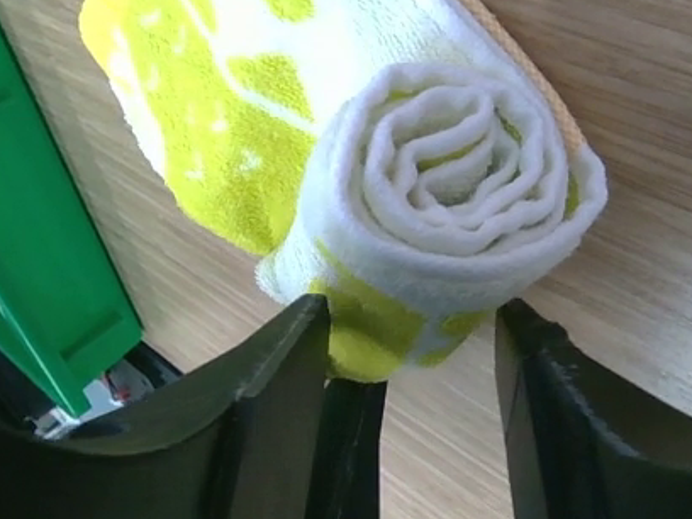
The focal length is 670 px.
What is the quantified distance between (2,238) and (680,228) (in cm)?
31.2

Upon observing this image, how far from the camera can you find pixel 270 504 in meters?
0.093

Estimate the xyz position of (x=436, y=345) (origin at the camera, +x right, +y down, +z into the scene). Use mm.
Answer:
(18, 17, 134)

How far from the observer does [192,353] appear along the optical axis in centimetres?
40.3

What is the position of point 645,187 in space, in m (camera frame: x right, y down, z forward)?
(0.058, -0.014, 0.123)

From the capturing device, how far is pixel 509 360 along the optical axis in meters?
0.123

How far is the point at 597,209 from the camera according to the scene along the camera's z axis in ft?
0.370

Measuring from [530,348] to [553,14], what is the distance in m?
0.061

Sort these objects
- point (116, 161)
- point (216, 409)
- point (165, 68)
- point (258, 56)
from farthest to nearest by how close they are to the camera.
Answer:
point (116, 161) > point (165, 68) > point (258, 56) > point (216, 409)

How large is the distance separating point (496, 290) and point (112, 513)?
0.075 m

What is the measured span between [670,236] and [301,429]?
8.0 cm

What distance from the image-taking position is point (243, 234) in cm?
20.8

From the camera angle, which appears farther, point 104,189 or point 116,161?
point 104,189

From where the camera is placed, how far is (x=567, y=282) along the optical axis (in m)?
0.154

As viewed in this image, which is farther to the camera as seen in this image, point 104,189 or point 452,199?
point 104,189

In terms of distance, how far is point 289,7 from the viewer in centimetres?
14.3

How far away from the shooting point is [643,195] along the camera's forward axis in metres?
0.125

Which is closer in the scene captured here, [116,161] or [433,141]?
[433,141]

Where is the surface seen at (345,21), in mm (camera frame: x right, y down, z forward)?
(0, -49, 134)

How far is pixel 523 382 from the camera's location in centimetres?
10.5

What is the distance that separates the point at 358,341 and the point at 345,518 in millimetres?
50

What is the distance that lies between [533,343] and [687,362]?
0.196 feet

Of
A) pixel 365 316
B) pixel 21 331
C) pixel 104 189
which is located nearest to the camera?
pixel 365 316
